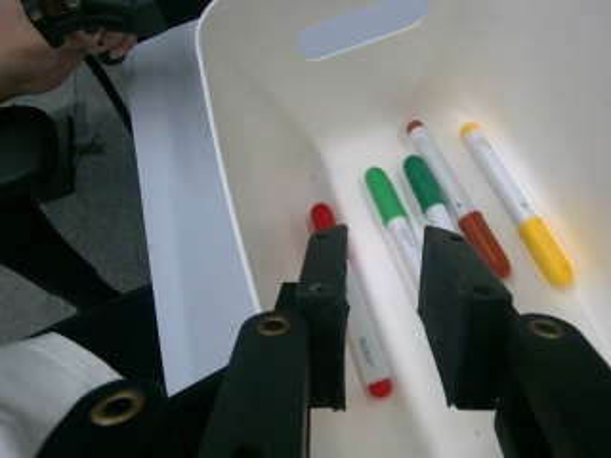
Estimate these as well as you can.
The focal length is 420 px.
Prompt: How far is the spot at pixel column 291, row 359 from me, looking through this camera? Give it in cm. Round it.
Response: 6 cm

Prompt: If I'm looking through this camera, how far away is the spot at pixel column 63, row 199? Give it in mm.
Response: 1298 mm

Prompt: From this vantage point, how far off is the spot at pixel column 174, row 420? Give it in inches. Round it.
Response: 2 in

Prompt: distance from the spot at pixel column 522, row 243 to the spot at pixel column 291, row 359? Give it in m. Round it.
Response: 0.25 m

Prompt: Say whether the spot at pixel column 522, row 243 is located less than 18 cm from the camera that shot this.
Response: no

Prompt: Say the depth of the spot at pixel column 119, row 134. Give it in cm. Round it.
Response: 137 cm

